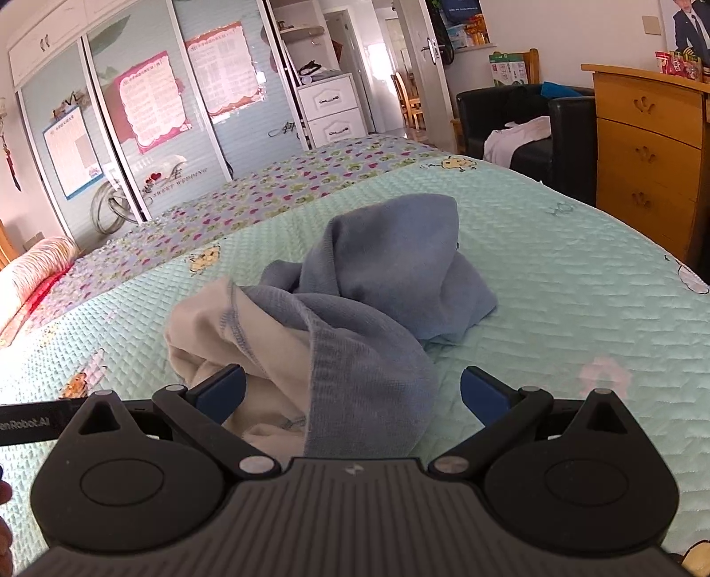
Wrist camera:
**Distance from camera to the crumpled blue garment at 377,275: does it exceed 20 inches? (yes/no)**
no

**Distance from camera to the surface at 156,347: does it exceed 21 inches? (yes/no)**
no

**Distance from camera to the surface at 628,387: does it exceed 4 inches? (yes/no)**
yes

